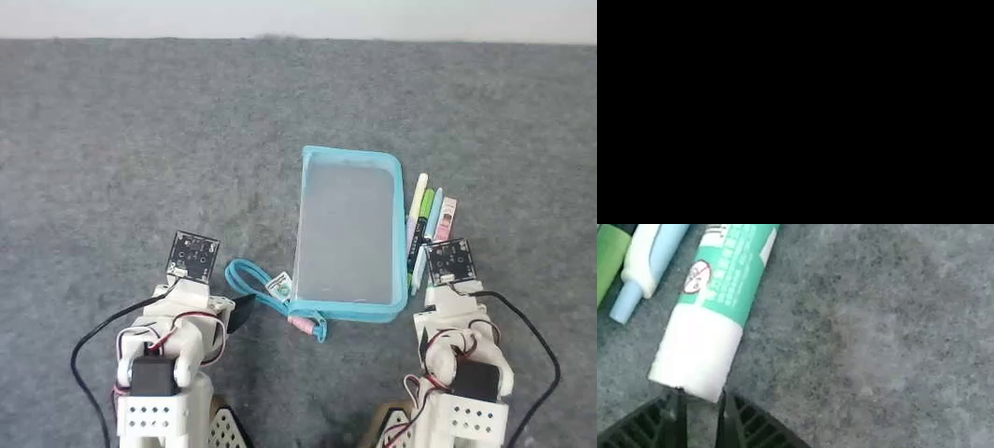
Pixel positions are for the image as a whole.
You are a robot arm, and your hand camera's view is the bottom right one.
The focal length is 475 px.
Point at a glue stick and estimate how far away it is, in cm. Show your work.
Position in the image: (732, 256)
Edge pixels: (700, 241), (765, 266)
Size in the image = √((765 - 700)² + (266 - 241)²) = 70 px
True size ≈ 2.0 cm
Depth = focal length × true size / size in the image = 475 × 2.0 / 70 = 13.6 cm
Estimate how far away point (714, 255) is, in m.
0.131
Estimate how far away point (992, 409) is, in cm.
15.4
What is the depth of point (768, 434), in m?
0.114
